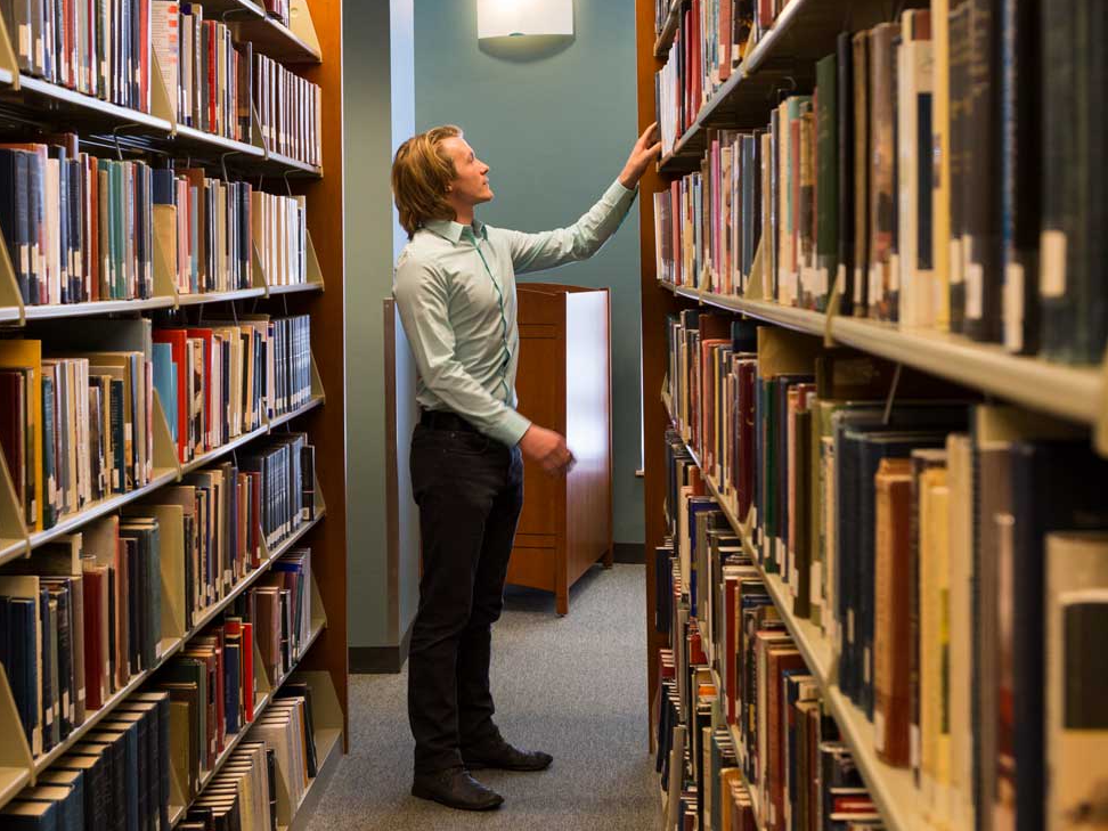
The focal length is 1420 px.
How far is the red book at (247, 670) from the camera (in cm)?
326.0
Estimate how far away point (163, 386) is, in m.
2.71
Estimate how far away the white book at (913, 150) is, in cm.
106.6
